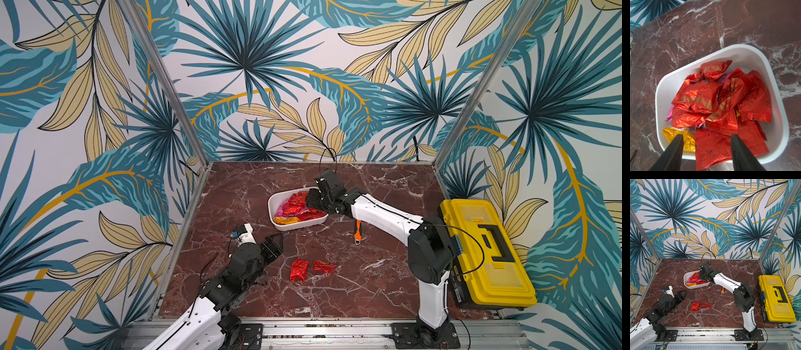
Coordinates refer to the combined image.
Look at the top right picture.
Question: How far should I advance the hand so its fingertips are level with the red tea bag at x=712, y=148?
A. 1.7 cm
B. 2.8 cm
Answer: B.

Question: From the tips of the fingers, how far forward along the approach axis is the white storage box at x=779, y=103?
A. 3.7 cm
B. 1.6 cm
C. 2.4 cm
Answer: A.

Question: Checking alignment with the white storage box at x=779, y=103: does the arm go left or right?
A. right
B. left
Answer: A.

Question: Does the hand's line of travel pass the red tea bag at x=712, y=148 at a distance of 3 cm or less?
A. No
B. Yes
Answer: A.

